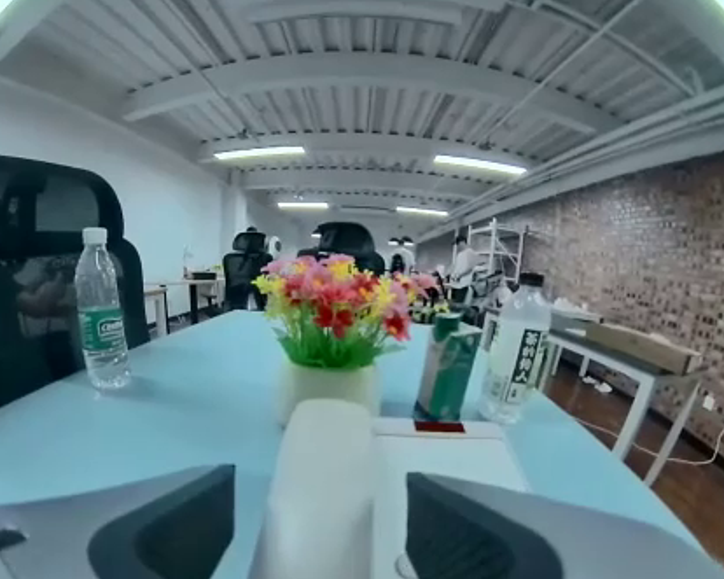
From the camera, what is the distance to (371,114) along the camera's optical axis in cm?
327.9

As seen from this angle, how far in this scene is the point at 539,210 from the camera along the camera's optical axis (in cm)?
416.0

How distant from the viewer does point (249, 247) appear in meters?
2.407

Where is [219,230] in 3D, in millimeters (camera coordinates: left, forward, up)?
(2575, 4474, 1176)

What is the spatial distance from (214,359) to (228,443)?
0.256 meters

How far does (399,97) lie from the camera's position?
286.0 centimetres

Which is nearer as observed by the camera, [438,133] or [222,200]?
[438,133]

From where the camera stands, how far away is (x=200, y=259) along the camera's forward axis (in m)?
3.939

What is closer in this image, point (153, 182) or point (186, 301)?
point (153, 182)

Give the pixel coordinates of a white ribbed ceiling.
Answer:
[341,86]

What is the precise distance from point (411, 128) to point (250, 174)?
9.892 feet

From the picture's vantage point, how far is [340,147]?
3.764 meters

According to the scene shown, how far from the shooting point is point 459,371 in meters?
0.273

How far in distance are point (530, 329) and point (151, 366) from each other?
0.571 metres

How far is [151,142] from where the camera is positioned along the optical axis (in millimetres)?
2581

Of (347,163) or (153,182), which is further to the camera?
(347,163)

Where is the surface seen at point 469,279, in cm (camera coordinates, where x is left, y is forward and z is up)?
(-191.9, 469.0, 21.9)

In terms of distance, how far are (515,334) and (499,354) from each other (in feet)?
0.109
